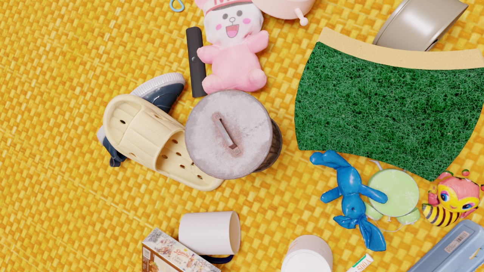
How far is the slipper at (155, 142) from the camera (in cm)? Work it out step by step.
Opposite edges: (105, 108), (222, 182)
Actual span across the view ≈ 25.6 cm
Apparent span = √((222 − 105)² + (182 − 108)²) = 138 px
Focal length ≈ 350 px
Distance = focal length × actual span ÷ apparent span = 350 × 25.6 ÷ 138 = 64.9 cm
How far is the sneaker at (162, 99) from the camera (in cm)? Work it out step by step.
Opposite edges: (185, 80), (109, 163)
Actual span across the view ≈ 22.8 cm
Apparent span = √((185 − 109)² + (163 − 80)²) = 113 px
Distance = focal length × actual span ÷ apparent span = 350 × 22.8 ÷ 113 = 70.6 cm
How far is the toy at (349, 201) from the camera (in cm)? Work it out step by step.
Opposite edges: (313, 152), (385, 250)
Actual span across the view ≈ 20.1 cm
Apparent span = √((385 − 313)² + (250 − 152)²) = 122 px
Distance = focal length × actual span ÷ apparent span = 350 × 20.1 ÷ 122 = 57.7 cm
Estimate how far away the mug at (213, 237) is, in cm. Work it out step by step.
Opposite edges: (178, 237), (240, 237)
Actual span across the view ≈ 11.9 cm
Apparent span = 240 − 178 = 62 px
Distance = focal length × actual span ÷ apparent span = 350 × 11.9 ÷ 62 = 67.2 cm
